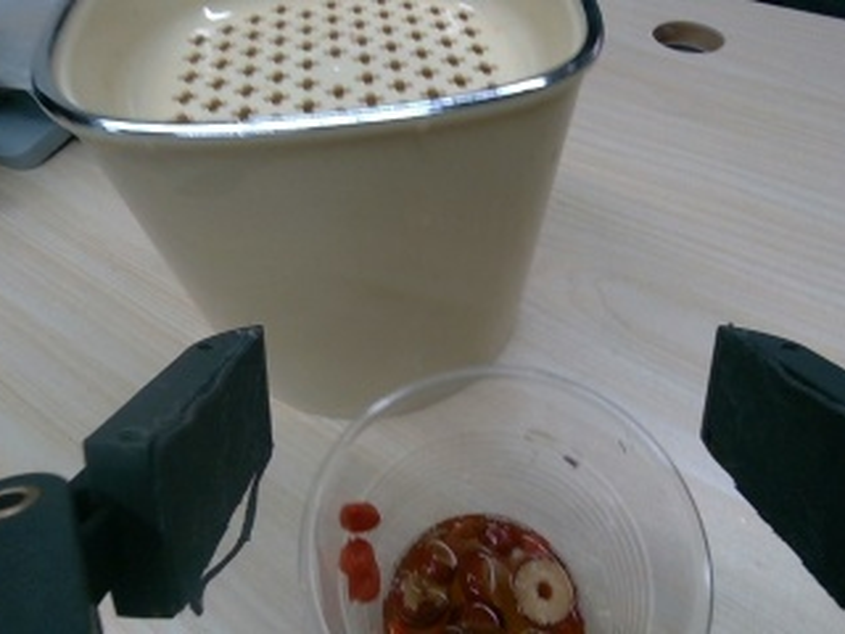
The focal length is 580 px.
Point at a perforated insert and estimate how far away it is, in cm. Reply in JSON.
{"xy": [297, 56], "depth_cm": 18.8}
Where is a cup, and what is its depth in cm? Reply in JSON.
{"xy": [326, 136], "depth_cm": 11.8}
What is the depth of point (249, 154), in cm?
12.0
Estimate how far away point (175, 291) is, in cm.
26.1
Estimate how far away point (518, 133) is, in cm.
13.2
